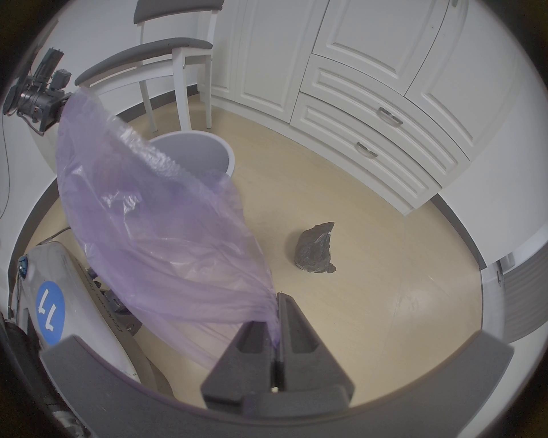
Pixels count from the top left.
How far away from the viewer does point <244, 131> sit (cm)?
About 72.8 cm.
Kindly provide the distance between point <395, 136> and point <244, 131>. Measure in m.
About 0.728 m.
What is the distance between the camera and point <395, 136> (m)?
About 0.446 m.
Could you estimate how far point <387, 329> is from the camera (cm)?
About 34.8 cm.
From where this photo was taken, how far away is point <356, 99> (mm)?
About 444 mm.
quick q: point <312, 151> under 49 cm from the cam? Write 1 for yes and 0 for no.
0
